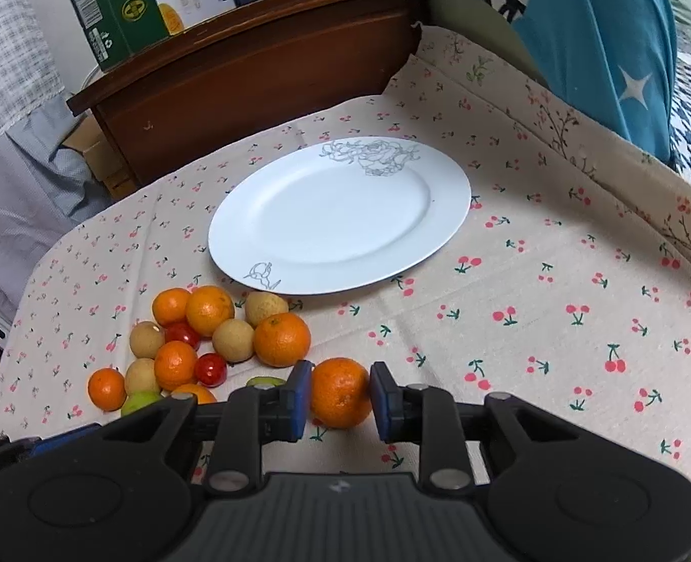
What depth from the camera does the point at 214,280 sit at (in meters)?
0.282

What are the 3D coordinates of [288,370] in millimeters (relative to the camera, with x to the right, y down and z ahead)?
(-31, 49, 203)

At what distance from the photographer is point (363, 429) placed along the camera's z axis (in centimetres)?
17.3

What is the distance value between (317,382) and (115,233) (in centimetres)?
36.2

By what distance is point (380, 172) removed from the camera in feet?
1.035

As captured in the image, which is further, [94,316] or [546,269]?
[94,316]

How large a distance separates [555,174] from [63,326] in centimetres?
45.8

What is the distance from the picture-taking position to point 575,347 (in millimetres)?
170

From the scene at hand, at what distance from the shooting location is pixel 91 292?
0.320 m

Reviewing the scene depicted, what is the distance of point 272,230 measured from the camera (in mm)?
291

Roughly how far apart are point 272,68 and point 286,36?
4.5 centimetres

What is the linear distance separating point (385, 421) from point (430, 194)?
0.208 m

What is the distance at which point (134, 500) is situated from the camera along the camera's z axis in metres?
0.046

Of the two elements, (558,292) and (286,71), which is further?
(286,71)

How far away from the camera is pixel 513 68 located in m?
0.237

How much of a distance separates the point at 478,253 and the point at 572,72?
0.136m

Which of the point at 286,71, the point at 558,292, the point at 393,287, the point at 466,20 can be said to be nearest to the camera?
the point at 558,292

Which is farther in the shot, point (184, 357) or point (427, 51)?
point (427, 51)

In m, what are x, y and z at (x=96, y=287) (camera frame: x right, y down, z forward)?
(-0.254, 0.007, 0.323)

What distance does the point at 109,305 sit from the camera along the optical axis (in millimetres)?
296

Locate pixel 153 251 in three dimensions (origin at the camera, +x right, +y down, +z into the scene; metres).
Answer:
(-0.186, -0.028, 0.330)

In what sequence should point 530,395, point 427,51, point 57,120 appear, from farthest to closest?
point 57,120 → point 427,51 → point 530,395

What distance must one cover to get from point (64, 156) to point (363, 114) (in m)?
0.558
